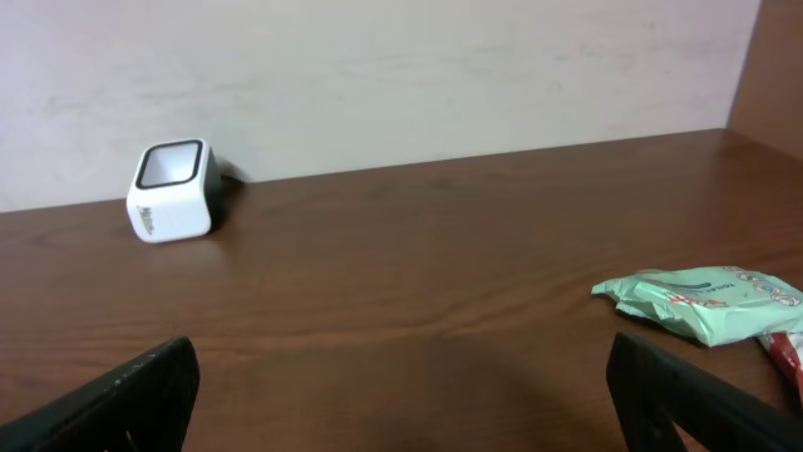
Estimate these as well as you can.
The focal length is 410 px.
gripper pushed 8.9 inches where it points... still short of the pale teal packet? (yes/no)
Answer:
no
teleop check: sideways distance from claw to the pale teal packet? A rough figure will do.
Answer:
right: 9 inches
